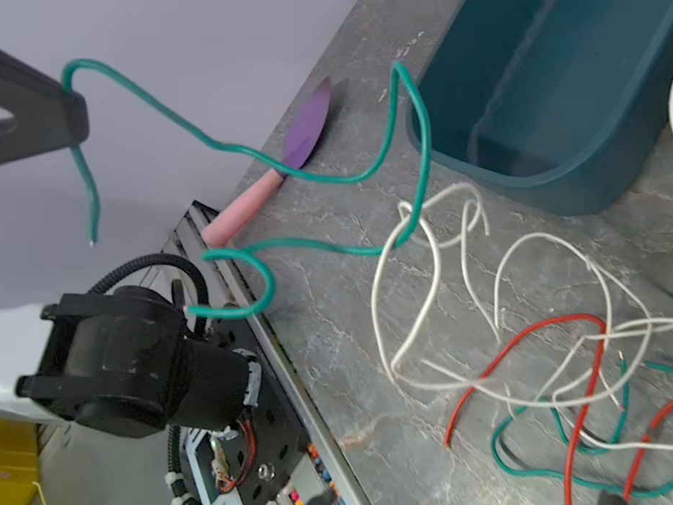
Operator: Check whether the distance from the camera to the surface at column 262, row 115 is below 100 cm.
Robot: yes
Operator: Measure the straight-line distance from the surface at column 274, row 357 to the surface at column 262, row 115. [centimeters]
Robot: around 34.6 cm
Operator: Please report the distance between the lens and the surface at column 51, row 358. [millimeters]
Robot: around 374 mm
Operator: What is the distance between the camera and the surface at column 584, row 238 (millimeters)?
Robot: around 270 mm
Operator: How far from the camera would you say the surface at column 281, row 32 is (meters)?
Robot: around 0.650 m
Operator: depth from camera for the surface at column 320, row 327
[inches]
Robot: around 17.0 in
